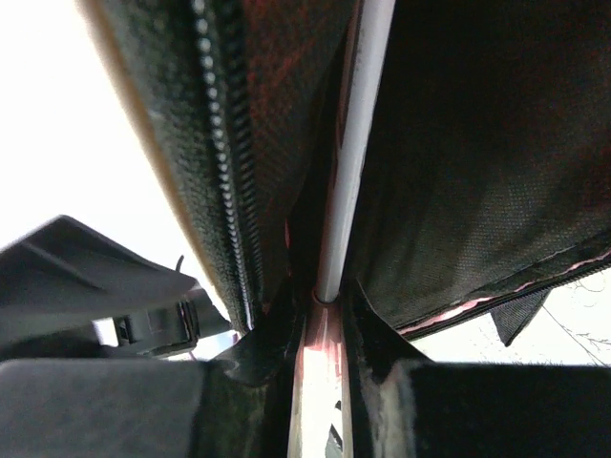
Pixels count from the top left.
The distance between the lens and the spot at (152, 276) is 20 centimeters.
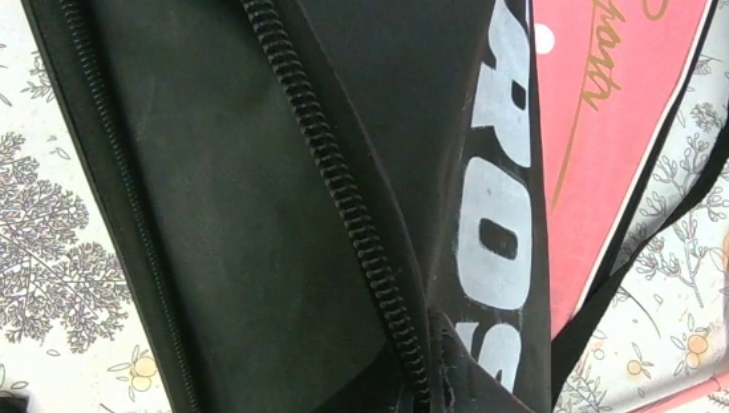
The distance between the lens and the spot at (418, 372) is 10 centimeters.
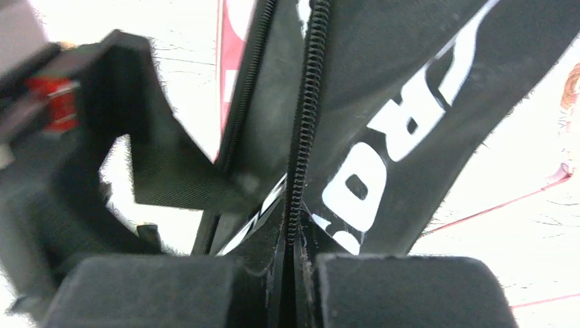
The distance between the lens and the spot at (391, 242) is 25 centimeters.
